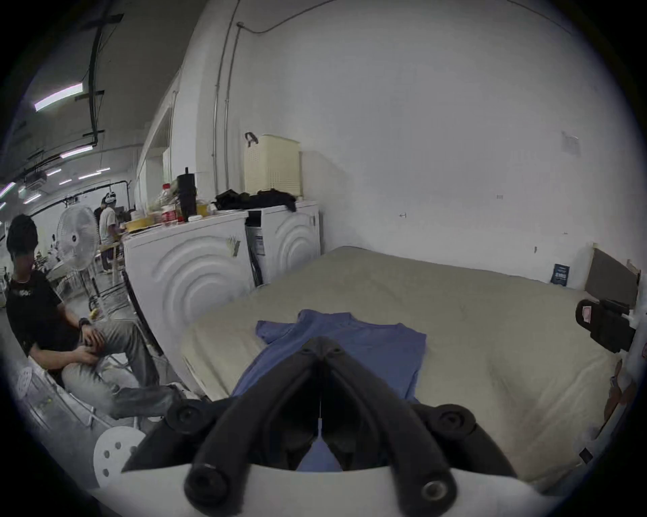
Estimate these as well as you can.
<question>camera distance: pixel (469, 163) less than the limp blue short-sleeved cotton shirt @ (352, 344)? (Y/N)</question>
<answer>N</answer>
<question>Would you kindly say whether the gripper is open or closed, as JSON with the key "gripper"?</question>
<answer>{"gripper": "closed"}</answer>
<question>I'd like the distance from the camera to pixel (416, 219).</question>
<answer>113.7 cm</answer>
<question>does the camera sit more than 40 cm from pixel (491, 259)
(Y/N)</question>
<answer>Y</answer>
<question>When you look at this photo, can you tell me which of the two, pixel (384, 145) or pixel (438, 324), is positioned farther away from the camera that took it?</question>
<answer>pixel (384, 145)</answer>
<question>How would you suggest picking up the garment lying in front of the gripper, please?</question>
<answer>Pinch a single edge or shoulder gently and lift slowly, so that the soft fabric doesn't bunch up or drag the cover beneath it.</answer>
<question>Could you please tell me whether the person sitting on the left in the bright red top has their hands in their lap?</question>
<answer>The person sitting on the left is wearing a black top, not a bright red one, and their hands are in their lap.</answer>
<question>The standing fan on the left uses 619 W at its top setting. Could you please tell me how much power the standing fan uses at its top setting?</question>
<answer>619 W</answer>
